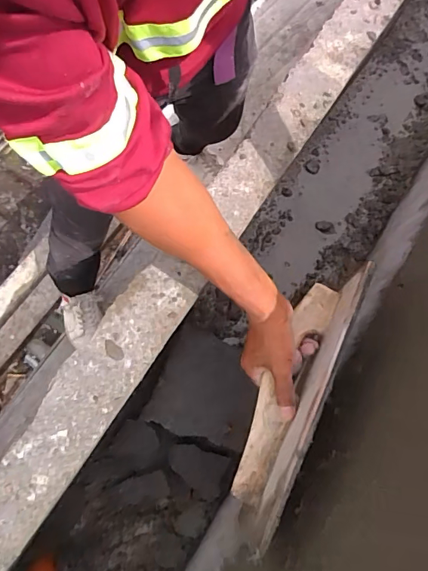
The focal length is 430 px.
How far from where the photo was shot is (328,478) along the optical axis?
50.4 centimetres

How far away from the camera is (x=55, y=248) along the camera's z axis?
0.89 metres

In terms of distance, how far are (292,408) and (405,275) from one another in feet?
0.90

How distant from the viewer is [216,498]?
78.5cm

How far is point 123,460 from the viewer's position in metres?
0.80

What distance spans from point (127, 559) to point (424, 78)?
123.3 cm

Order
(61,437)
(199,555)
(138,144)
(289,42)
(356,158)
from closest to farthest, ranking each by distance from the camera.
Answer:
1. (138,144)
2. (61,437)
3. (199,555)
4. (356,158)
5. (289,42)

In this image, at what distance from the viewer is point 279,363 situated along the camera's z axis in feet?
1.72

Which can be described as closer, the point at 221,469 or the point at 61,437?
the point at 61,437

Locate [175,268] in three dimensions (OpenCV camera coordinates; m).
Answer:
(-0.055, -0.027, 0.613)

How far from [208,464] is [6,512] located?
1.159 ft

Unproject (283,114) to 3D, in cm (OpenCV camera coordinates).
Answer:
(11.5, -28.5, 69.6)

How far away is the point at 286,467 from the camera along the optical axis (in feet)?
1.55

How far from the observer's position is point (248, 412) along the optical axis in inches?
29.79

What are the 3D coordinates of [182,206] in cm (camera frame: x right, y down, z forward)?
(-3.3, -8.1, 42.9)

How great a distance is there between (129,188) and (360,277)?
301 millimetres

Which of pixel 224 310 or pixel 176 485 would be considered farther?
pixel 224 310

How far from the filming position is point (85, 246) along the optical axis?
851 millimetres

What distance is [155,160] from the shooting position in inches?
14.45

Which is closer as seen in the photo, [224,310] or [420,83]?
[224,310]

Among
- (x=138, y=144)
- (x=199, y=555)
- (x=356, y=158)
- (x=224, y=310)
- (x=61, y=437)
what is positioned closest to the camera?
(x=138, y=144)

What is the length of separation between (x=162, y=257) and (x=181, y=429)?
296 millimetres

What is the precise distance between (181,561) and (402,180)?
2.842 feet
